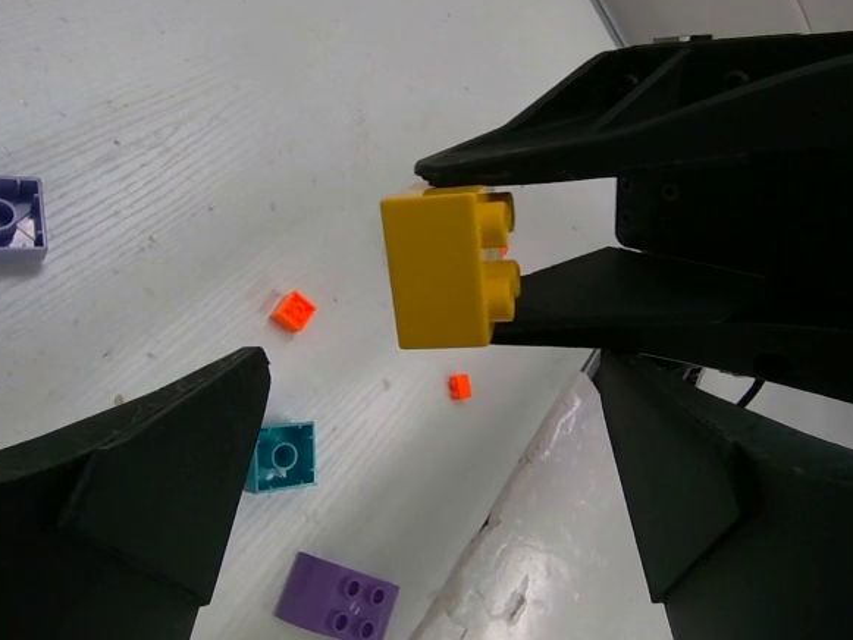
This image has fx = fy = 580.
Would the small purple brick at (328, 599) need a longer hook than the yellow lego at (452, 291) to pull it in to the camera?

yes

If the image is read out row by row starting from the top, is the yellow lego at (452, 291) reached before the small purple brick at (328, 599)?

yes

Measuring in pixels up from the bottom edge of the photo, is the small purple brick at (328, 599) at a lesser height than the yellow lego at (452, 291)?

yes

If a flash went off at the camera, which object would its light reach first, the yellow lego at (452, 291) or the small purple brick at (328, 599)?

the yellow lego

